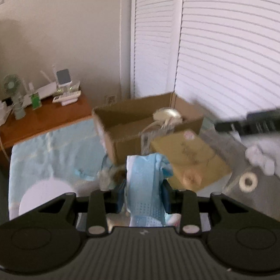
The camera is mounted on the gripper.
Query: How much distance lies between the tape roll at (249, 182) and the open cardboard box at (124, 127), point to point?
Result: approx. 32.4cm
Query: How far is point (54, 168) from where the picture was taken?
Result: approx. 30.8cm
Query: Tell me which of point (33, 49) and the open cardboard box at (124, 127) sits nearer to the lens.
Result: the open cardboard box at (124, 127)
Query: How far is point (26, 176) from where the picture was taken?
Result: approx. 28.6cm
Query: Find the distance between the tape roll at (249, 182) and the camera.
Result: approx. 27.1cm
